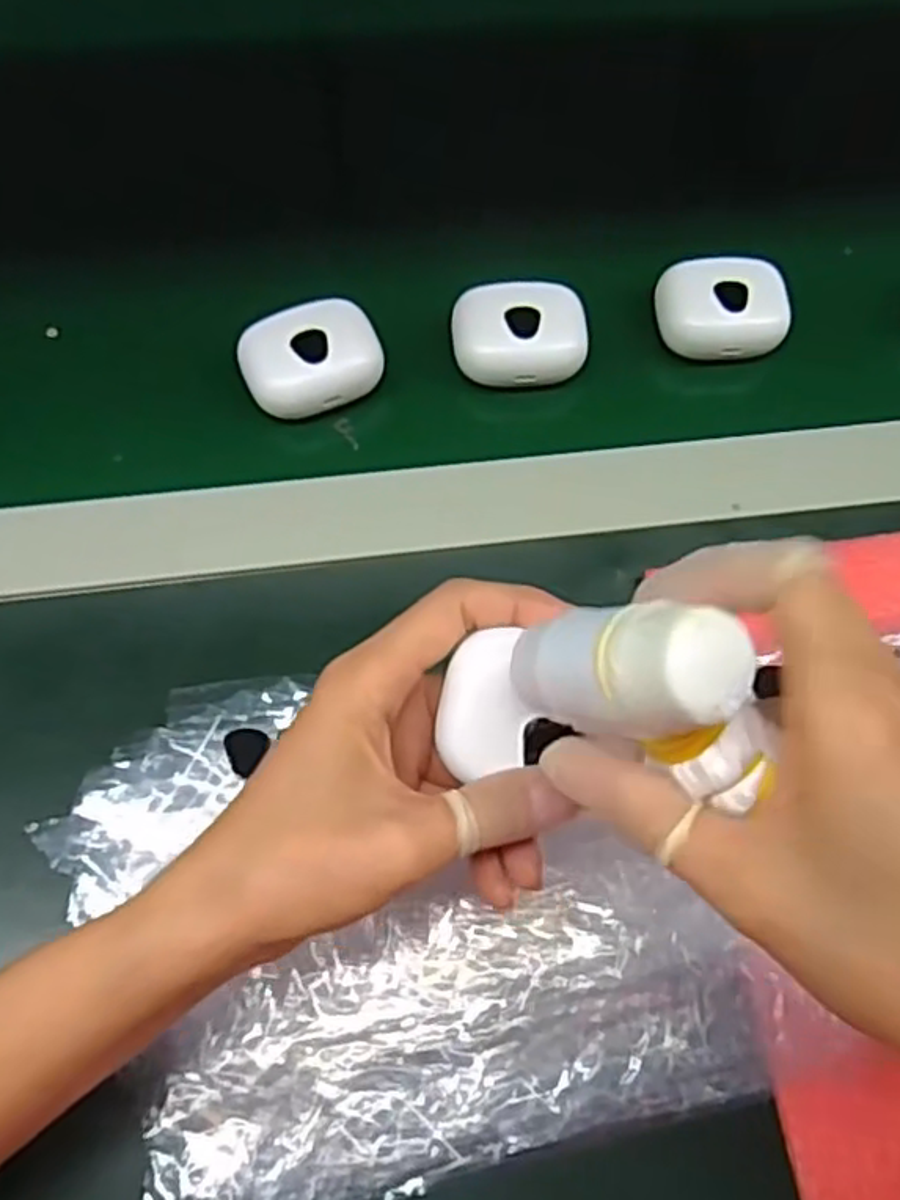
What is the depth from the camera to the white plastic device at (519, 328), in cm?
40.9
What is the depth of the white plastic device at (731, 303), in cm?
42.0
